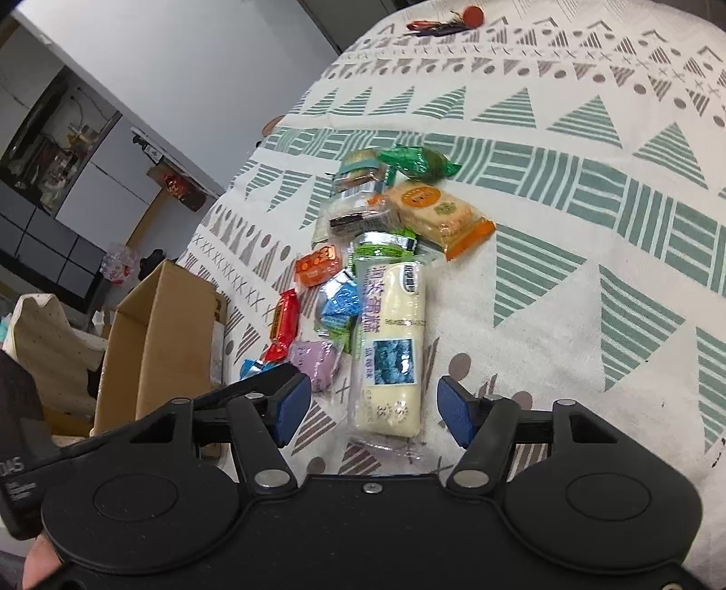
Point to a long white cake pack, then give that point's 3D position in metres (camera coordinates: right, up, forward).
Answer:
(392,349), at (0.012, -0.031, 0.207)

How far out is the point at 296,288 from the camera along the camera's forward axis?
1.067ft

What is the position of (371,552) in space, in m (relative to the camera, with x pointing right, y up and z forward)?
(0.000, -0.037, 0.040)

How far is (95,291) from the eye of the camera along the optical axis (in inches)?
91.32

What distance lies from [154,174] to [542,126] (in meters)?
2.206

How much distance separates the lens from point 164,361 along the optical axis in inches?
10.79

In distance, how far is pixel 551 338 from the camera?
0.180 meters

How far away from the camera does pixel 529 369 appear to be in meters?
0.178

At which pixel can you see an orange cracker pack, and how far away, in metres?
(435, 213), 0.239 metres

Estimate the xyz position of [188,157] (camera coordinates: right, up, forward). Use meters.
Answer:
(-0.775, 0.594, 1.182)

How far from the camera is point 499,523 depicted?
44 mm

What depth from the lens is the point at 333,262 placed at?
288 mm

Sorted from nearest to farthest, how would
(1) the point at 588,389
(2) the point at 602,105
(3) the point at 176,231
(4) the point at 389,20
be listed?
(1) the point at 588,389 → (2) the point at 602,105 → (4) the point at 389,20 → (3) the point at 176,231

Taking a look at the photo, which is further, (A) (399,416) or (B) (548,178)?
(B) (548,178)

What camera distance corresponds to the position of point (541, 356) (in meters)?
0.178

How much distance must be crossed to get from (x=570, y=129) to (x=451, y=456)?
0.908ft

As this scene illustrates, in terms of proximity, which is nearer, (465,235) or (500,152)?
(465,235)

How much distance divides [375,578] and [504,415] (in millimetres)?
60

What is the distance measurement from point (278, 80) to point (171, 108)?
51.9cm
